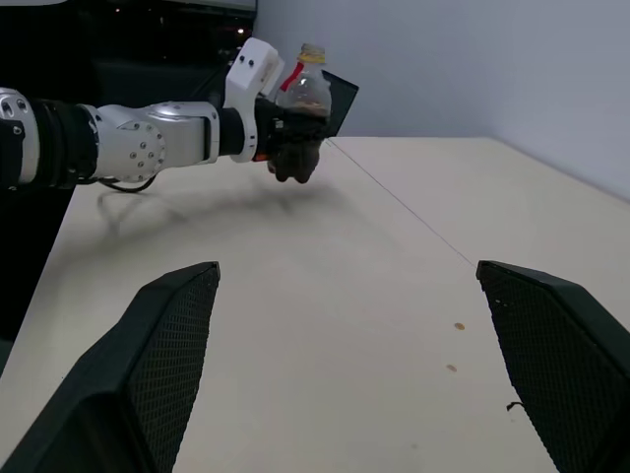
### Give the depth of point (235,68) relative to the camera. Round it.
Close to 39 centimeters.

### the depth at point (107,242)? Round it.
36 centimeters, roughly.

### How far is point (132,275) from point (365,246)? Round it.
Around 22 centimeters.

